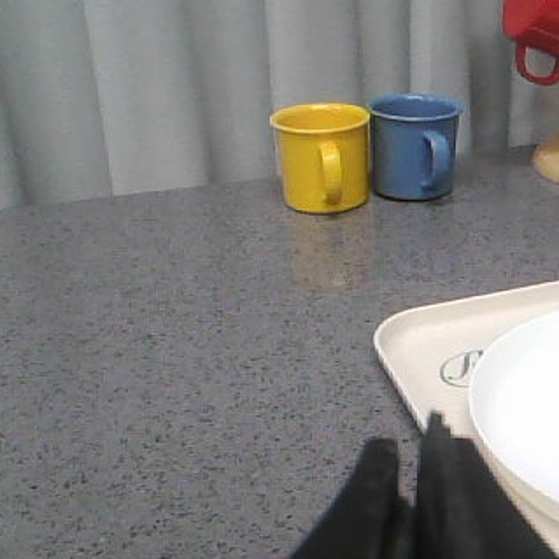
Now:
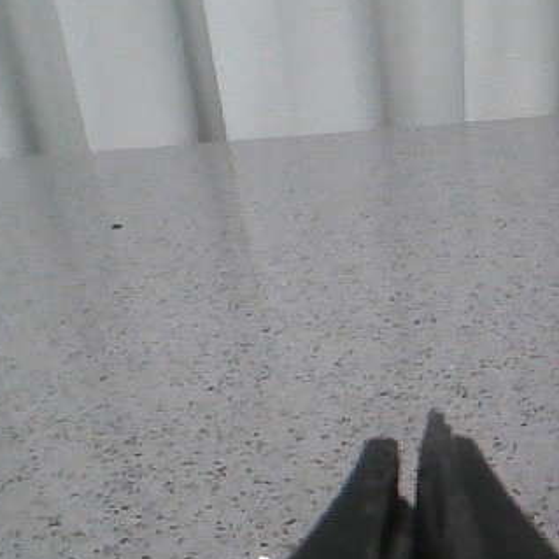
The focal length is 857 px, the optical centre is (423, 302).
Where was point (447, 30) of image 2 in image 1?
[83, 107]
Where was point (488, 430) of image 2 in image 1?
out of view
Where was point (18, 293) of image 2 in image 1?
out of view
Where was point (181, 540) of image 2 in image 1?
out of view
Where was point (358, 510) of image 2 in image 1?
on the gripper
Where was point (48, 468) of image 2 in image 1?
out of view
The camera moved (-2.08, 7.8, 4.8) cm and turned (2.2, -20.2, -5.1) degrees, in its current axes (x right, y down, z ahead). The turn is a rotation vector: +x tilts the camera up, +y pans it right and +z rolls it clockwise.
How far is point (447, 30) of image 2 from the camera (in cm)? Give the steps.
In image 1: (83, 107)
Lens distortion: small
Without the rotation = (83, 107) rotated by (-2.2, 20.2, 5.1) degrees = (418, 139)
Parallax in y = 139 - 30 = 109 px
Pixels from centre = 139 - 302 = -163 px
Depth = (focal length * move down - pixels from centre * move ahead) / parallax = (857 * 7.8 - (-163) * 4.8) / 109 = (6684.6 - (-782.4)) / 109 = 7467 / 109 = 68.5 cm
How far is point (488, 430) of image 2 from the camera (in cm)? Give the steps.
In image 1: out of view, so can't triangulate
Estimated depth: about 27.8 cm
